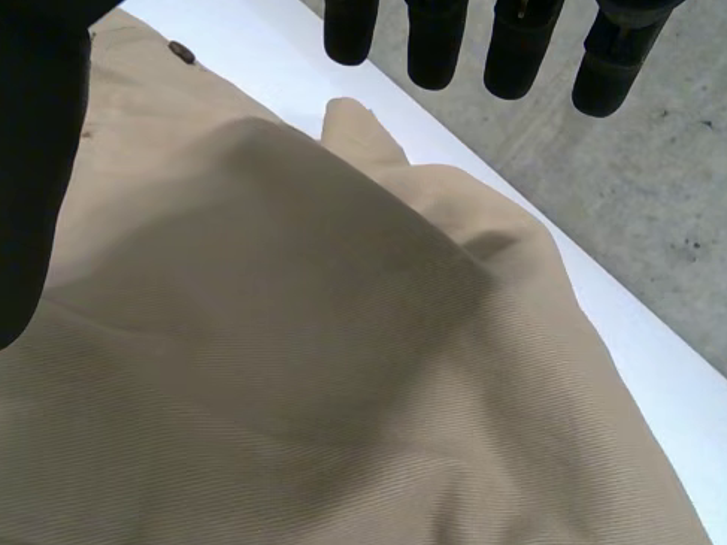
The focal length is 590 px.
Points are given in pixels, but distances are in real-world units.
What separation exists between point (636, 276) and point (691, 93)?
0.187 meters

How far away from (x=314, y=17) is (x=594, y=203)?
1.413 feet

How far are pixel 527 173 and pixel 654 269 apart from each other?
17.0cm

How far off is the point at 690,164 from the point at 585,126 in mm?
109

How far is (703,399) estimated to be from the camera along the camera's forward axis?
527 millimetres

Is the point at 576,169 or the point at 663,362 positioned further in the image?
the point at 576,169

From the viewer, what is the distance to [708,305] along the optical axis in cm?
61.1

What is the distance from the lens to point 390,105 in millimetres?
673

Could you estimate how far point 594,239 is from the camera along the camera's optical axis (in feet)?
2.172

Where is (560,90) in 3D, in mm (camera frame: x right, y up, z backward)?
(212, 197, -656)

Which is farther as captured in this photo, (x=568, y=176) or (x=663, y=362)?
(x=568, y=176)

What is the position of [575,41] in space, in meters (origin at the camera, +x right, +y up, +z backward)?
(0.222, 0.243, -0.640)

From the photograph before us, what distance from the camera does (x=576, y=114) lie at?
2.138 ft

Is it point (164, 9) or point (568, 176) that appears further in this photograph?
point (568, 176)

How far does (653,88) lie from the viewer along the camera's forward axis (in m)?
0.609

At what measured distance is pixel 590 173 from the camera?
0.653m

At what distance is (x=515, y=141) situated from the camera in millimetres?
692

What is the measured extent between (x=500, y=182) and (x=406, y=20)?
240 mm

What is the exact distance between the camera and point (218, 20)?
57.9 cm

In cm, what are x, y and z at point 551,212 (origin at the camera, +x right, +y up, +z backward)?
(21.2, 6.7, -68.3)

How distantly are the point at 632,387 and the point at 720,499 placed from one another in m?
0.091
